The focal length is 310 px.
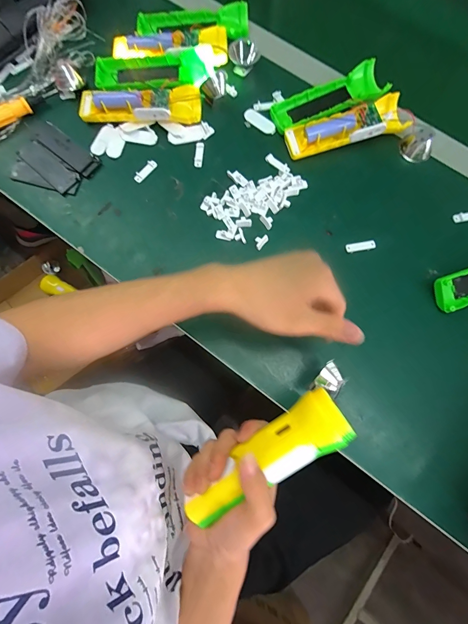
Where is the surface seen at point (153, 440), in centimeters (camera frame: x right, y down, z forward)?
(-8.1, 12.9, 31.7)

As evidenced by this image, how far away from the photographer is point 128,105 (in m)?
0.424

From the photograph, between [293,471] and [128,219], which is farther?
[128,219]

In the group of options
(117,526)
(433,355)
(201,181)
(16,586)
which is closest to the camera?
(16,586)

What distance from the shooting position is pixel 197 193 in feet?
1.386

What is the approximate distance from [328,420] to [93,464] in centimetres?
19.1

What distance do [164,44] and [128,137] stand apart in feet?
0.488

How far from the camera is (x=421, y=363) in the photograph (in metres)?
0.382

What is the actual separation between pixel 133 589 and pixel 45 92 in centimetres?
59.8

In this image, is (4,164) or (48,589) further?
(4,164)

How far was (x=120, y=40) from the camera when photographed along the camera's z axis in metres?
0.455

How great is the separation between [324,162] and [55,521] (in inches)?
18.65

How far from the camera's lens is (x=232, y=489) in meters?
0.274

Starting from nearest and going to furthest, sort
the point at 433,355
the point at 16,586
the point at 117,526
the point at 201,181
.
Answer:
the point at 16,586, the point at 117,526, the point at 433,355, the point at 201,181

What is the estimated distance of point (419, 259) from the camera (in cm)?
40.3

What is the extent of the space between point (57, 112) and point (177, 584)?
1.944 ft

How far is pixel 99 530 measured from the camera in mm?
216

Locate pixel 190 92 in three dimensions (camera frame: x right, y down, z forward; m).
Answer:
(-0.059, -0.301, 0.431)

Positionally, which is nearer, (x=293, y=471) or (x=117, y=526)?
(x=117, y=526)

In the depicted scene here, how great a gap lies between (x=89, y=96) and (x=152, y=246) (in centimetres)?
23.8

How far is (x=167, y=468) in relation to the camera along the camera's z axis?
32.3 cm

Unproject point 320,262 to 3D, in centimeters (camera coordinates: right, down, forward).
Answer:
(7.8, -4.4, 28.3)

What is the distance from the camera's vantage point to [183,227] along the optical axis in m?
0.414
